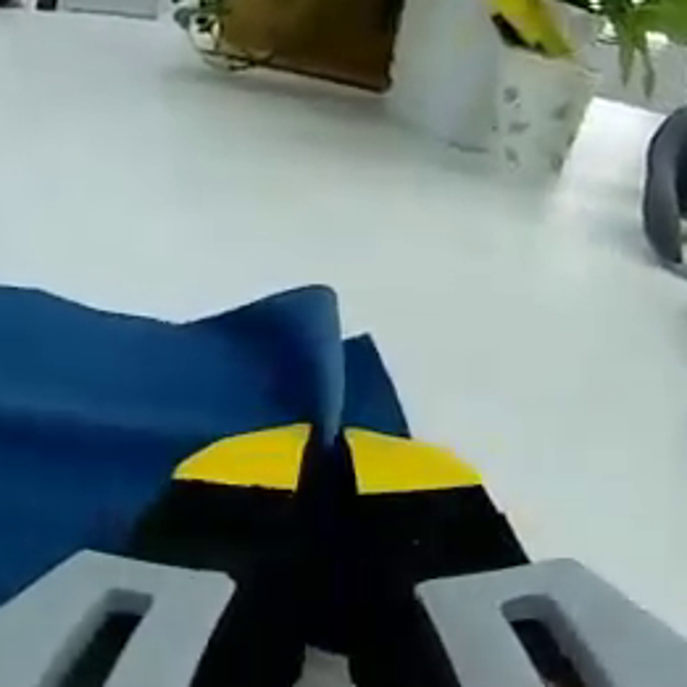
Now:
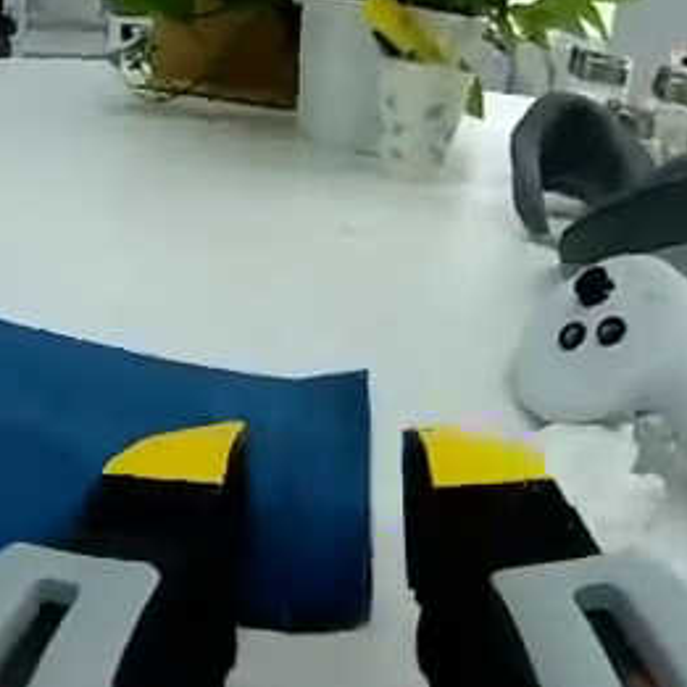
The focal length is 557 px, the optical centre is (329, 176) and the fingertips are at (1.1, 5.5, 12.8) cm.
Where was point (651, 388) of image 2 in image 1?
out of view
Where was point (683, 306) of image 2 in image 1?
out of view
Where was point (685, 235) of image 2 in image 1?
out of view
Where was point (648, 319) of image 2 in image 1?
out of view
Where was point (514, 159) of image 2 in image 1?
[649, 175]
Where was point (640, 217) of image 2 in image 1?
out of view
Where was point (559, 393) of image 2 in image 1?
out of view
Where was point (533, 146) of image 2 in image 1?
[669, 163]
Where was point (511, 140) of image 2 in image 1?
[647, 155]
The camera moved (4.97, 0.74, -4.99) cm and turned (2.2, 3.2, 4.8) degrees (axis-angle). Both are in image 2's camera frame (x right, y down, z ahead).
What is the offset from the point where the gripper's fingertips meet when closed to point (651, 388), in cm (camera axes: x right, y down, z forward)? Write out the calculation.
Match in image 1: out of view, so can't triangulate
Depth by eye ≈ 13.3 cm
Right of the camera ≈ 9.3 cm
Down from the camera ≈ 6.1 cm
Offset = (right, down, depth) − fingertips = (9.3, 6.1, 13.3) − (1.1, 5.5, 12.8) = (8.2, 0.6, 0.5) cm
Between the fingers? no
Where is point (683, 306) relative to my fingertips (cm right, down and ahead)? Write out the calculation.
Match in image 1: out of view, so can't triangulate
Depth by eye ≈ 14.1 cm
Right of the camera ≈ 10.8 cm
Down from the camera ≈ 4.0 cm
Offset = (right, down, depth) − fingertips = (10.8, 4.0, 14.1) − (1.1, 5.5, 12.8) = (9.7, -1.5, 1.3) cm
Between the fingers? no
